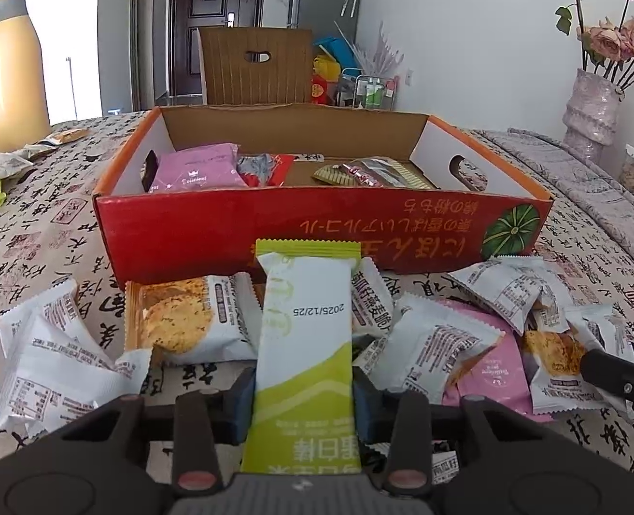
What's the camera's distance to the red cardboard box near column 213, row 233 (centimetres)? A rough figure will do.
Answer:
19cm
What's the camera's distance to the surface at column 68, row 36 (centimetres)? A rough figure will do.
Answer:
174cm
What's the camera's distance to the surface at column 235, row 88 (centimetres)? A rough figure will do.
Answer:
104cm
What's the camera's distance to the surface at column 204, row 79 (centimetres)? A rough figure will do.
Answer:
99cm
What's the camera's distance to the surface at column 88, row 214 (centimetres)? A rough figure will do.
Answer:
28cm
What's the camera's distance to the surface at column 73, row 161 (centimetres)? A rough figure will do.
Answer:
38cm
